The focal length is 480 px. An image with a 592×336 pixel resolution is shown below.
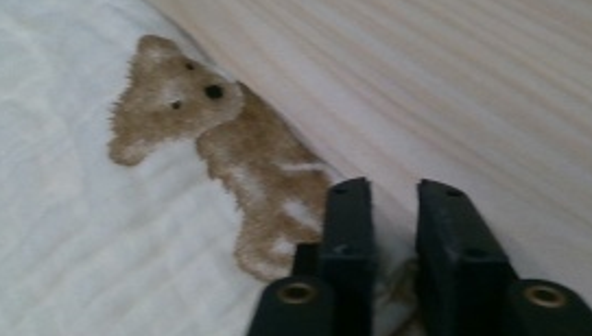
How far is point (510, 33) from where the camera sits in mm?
140

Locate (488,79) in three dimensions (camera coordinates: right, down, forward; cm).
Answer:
(5.6, -2.6, 13.3)

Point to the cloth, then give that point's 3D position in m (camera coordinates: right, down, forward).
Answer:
(14, 195), at (-0.078, 0.008, 0.140)

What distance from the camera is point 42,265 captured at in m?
0.128

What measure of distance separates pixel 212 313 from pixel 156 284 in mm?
20

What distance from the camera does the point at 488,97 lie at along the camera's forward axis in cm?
13.0

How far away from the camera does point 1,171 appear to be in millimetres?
145

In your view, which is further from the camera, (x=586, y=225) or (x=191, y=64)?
(x=191, y=64)

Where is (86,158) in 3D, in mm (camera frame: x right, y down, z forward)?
(-59, -3, 142)

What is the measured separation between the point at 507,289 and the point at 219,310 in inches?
2.47

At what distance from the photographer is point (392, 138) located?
0.129 meters

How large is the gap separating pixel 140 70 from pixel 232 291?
8.3cm

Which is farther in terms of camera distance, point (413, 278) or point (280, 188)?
point (280, 188)

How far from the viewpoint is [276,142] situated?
13.1cm

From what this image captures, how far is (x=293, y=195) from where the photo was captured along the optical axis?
0.367ft

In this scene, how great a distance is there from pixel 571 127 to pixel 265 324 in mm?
103

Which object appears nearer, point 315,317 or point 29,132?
point 315,317

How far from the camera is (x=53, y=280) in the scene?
0.410 feet
